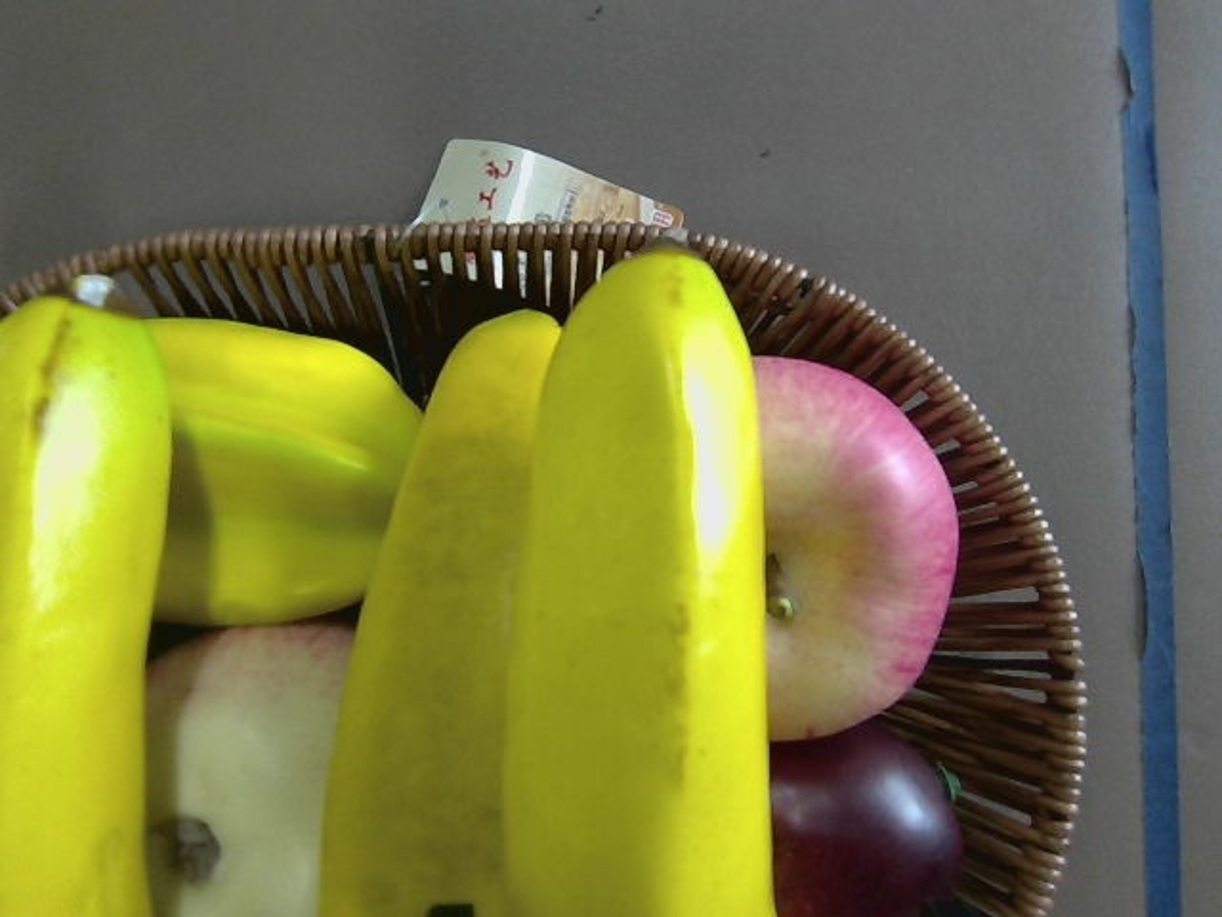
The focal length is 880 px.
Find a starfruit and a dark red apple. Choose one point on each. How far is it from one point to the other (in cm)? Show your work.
Starfruit: at (266, 480), depth ≈ 18.8 cm
Dark red apple: at (860, 824), depth ≈ 18.8 cm
Gap across the image ≈ 14.6 cm
Depth gap = 18.8 - 18.8 = 0.0 cm
Distance = √(gap across the image² + depth gap²) = √(14.6² + 0.0²) = 14.6 cm
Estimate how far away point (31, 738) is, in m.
0.135
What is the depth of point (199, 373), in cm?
20.1
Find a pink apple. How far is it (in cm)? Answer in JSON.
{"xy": [852, 575], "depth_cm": 16.9}
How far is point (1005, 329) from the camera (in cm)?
25.5
